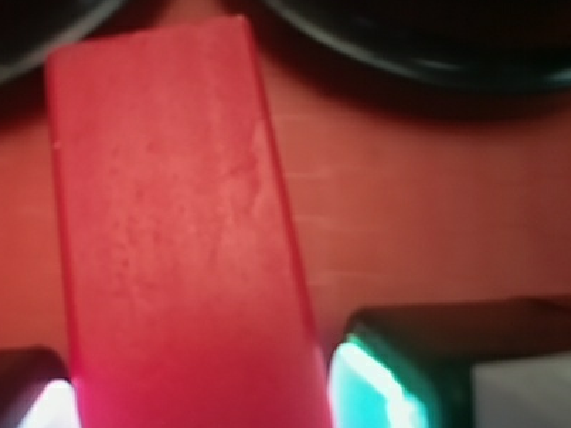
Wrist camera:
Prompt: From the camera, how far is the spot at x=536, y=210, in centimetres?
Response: Maybe 9.0 centimetres.

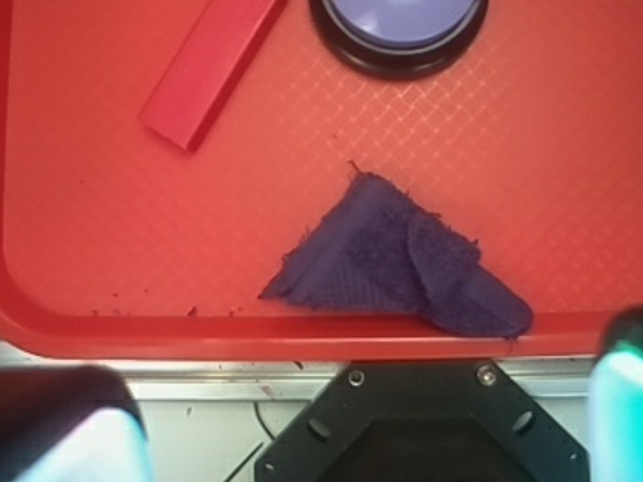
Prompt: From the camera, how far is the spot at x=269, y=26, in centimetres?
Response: Maybe 30.4 centimetres.

